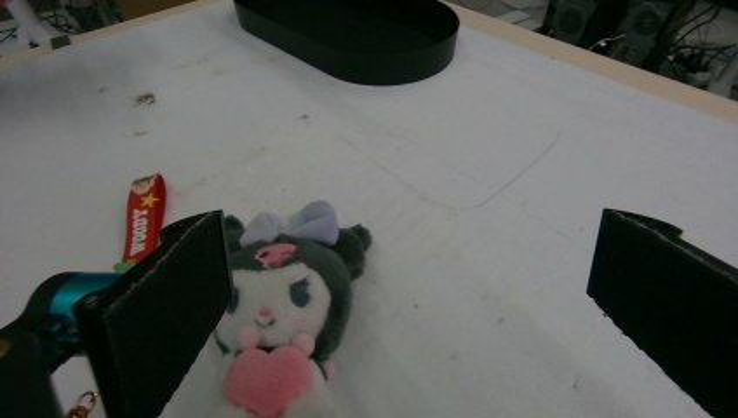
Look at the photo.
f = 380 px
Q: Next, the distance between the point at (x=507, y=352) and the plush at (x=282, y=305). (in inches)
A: ~4.4 inches
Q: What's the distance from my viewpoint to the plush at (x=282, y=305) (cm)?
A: ~15.1 centimeters
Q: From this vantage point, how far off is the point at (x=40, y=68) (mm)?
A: ~393 millimeters
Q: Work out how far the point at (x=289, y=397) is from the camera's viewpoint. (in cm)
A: ~13.6 centimeters
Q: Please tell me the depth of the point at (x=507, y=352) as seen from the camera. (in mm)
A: ~184 millimeters
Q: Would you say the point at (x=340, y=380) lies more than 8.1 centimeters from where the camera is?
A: Yep
